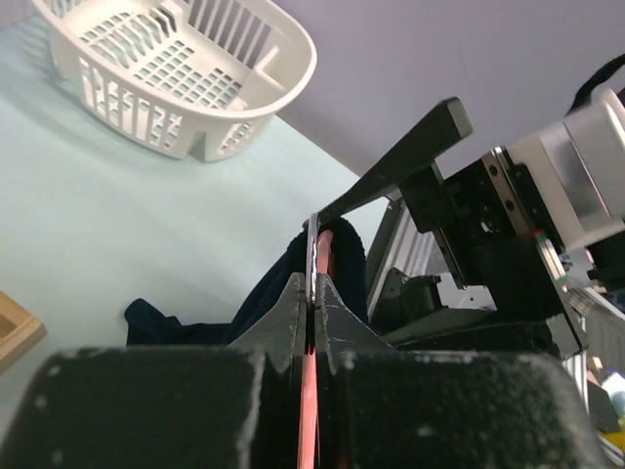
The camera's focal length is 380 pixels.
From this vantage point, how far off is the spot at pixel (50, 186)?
around 52.7 cm
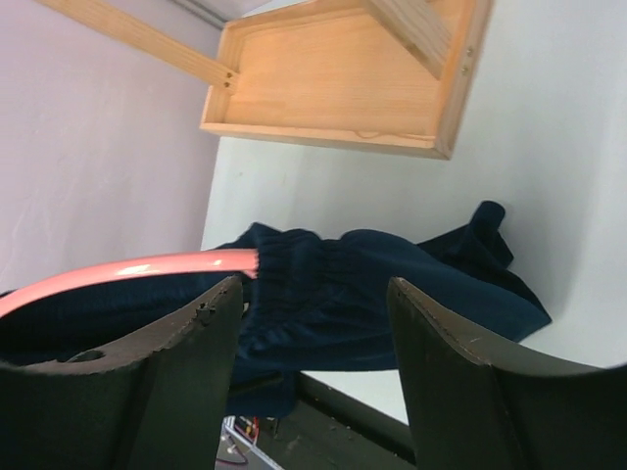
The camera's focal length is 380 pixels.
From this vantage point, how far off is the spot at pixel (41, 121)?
around 68.0 cm
